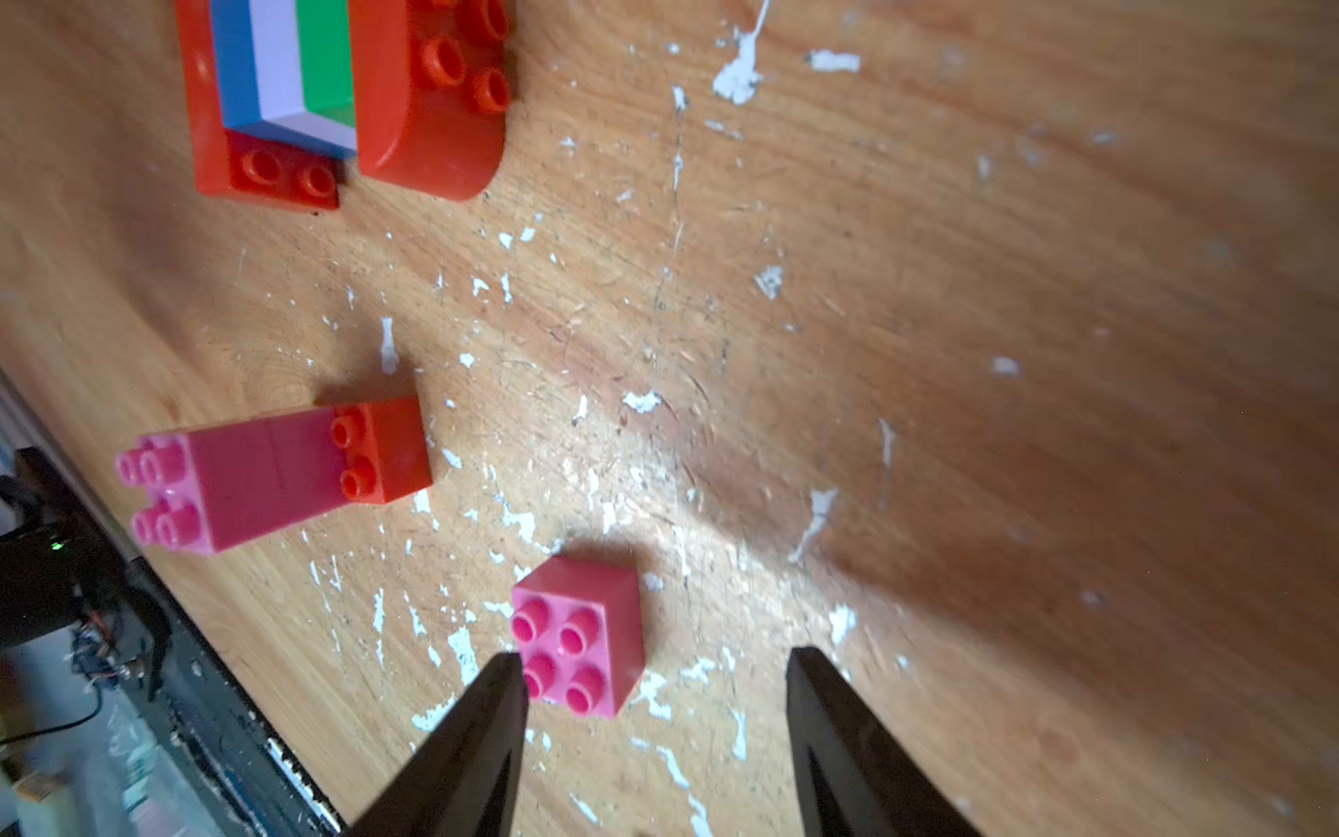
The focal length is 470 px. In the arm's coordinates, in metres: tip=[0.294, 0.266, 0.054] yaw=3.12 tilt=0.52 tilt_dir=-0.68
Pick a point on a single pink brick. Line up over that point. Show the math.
Single pink brick: pixel (575, 633)
Going straight down, the gripper lands at: (717, 581)
Error right in the picture ~ -0.034 m
Error up in the picture ~ -0.012 m
Picture right, in the arm's axes = (cos(yaw), sin(yaw)) = (cos(3.12), sin(3.12)) = (-1.000, 0.022)
Picture up, in the arm's axes = (-sin(yaw), cos(yaw)) = (-0.022, -1.000)
Move = error right * picture right + error up * picture up = -0.034 * (-1.000, 0.022) + (-0.012) * (-0.022, -1.000) = (0.034, 0.011) m
Target = tip + move = (0.294, 0.266) + (0.034, 0.011) = (0.328, 0.277) m
Length of the move = sqrt(0.034**2 + 0.011**2) = 0.036 m
Already lined up (within 0.02 m)? 0.036 >= 0.02, so no
